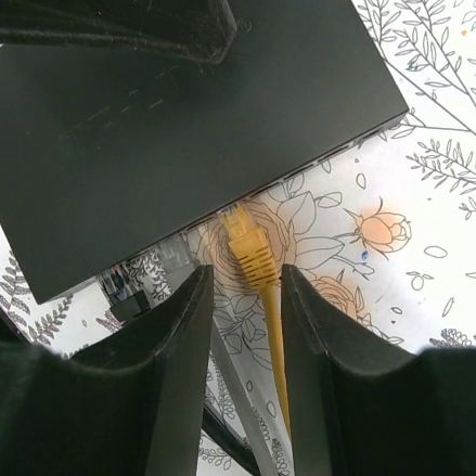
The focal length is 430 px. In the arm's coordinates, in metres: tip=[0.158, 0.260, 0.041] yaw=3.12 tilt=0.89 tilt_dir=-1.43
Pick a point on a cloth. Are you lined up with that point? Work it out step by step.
Cloth: at (447, 232)
Going straight down, the gripper lands at: (254, 270)
Offset right in the picture ≈ 0.073 m
Offset up in the picture ≈ 0.016 m
Picture right, in the arm's axes = (cos(yaw), sin(yaw)) = (cos(3.12), sin(3.12)) = (-1.000, 0.022)
Picture up, in the arm's axes = (-sin(yaw), cos(yaw)) = (-0.022, -1.000)
Move = offset right × picture right + offset up × picture up = 0.073 × (-1.000, 0.022) + 0.016 × (-0.022, -1.000) = (-0.073, -0.014) m
Target = tip + move = (0.158, 0.260) + (-0.073, -0.014) = (0.085, 0.246) m
Length of the move = √((-0.073)² + (-0.014)²) = 0.074 m
Lined up (within 0.02 m)? 0.074 ≥ 0.02, so no
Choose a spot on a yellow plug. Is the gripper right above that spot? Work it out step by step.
Yellow plug: at (248, 243)
Going straight down, the gripper lands at: (254, 270)
Offset right in the picture ≈ -0.001 m
Offset up in the picture ≈ 0.011 m
Picture right, in the arm's axes = (cos(yaw), sin(yaw)) = (cos(3.12), sin(3.12)) = (-1.000, 0.022)
Picture up, in the arm's axes = (-sin(yaw), cos(yaw)) = (-0.022, -1.000)
Move = offset right × picture right + offset up × picture up = -0.001 × (-1.000, 0.022) + 0.011 × (-0.022, -1.000) = (0.001, -0.011) m
Target = tip + move = (0.158, 0.260) + (0.001, -0.011) = (0.159, 0.249) m
Length of the move = √(0.001² + (-0.011)²) = 0.011 m
Lined up (within 0.02 m)? 0.011 < 0.02, so yes
